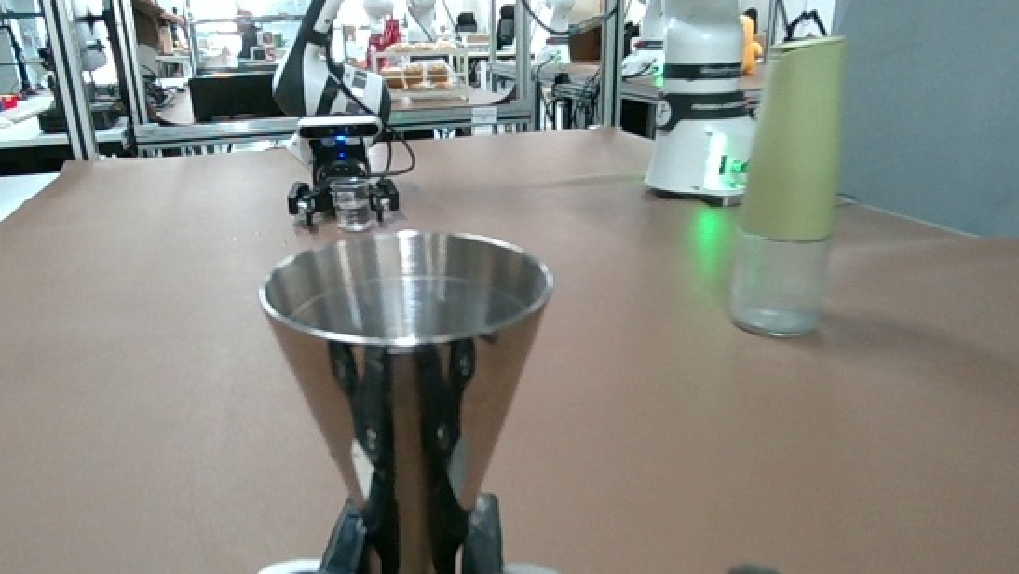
Length of the bottle (millimeters)? Format: JSON
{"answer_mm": 235}
Which of these is closer to the viewer: the bottle or the shiny steel cone-shaped measuring cup? Format: JSON
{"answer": "shiny steel cone-shaped measuring cup"}
